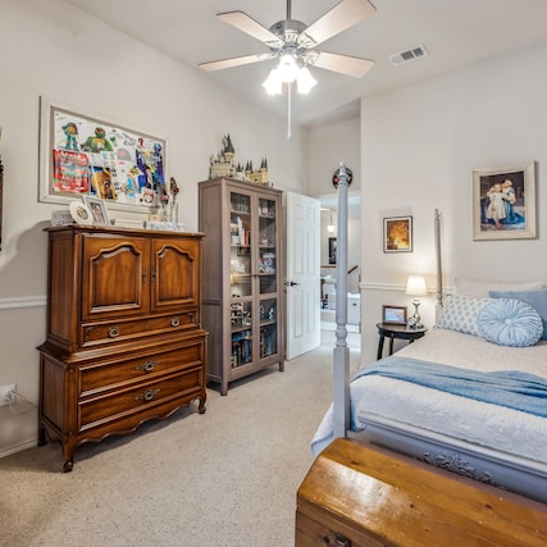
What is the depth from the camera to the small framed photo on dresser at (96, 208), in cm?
249.2
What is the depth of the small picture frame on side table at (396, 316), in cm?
380.3
